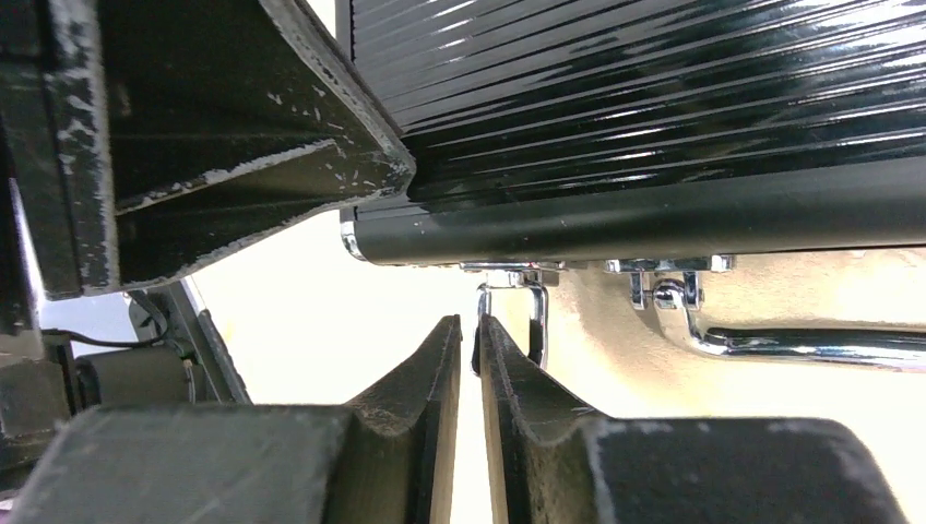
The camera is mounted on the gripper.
Relative to my fingers, the chrome handle near (892, 349) is on my right.
